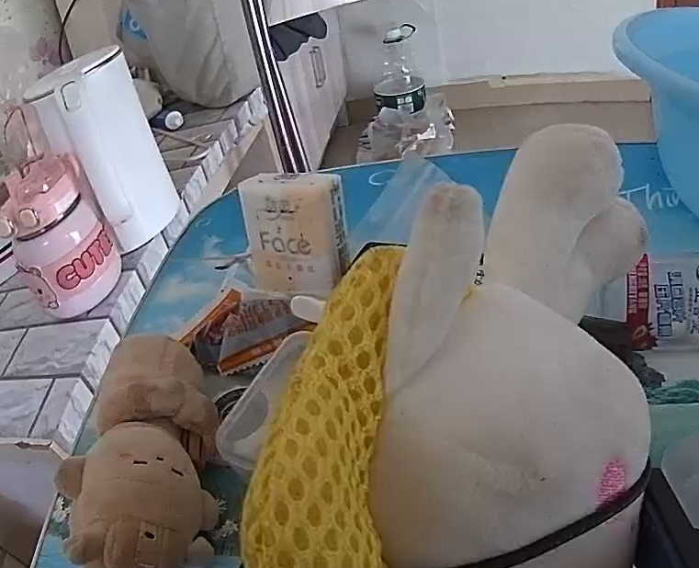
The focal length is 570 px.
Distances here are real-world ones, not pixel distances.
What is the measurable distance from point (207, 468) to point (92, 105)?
42.9cm

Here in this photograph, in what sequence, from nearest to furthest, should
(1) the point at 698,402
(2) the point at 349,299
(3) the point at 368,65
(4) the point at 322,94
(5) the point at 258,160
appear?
(2) the point at 349,299, (1) the point at 698,402, (5) the point at 258,160, (4) the point at 322,94, (3) the point at 368,65

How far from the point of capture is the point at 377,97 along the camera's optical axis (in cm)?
163.0

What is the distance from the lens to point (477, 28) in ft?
5.141

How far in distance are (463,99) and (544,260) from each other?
1.734 metres

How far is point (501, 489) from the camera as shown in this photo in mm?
77

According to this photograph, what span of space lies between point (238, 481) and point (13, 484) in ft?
1.570

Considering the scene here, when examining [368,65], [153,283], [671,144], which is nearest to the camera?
[671,144]

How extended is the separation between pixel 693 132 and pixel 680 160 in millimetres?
36

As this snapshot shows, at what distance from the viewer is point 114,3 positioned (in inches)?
37.08

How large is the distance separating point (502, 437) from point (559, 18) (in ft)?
5.721

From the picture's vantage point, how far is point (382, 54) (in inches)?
65.25

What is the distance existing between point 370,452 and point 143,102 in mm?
979

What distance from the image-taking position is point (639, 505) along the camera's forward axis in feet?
0.278

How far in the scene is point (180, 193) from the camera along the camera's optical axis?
71.7cm

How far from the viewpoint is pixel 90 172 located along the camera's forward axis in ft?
1.725

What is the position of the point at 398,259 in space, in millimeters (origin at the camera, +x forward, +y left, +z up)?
(91, -8, 4)

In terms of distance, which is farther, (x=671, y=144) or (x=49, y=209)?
(x=49, y=209)

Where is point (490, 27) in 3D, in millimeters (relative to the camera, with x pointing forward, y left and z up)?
(1556, -385, 788)

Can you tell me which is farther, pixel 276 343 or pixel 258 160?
pixel 258 160

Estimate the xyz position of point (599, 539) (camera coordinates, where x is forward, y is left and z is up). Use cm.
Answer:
(7.8, -3.9, -4.2)

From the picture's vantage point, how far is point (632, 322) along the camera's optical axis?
0.199 m

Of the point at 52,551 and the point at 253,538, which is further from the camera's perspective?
the point at 52,551
